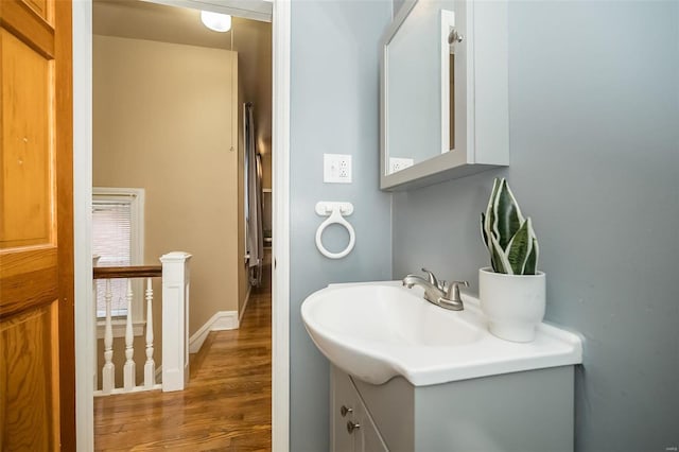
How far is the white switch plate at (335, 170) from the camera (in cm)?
117.5
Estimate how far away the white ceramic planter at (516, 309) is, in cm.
50.7
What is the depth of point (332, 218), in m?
1.15
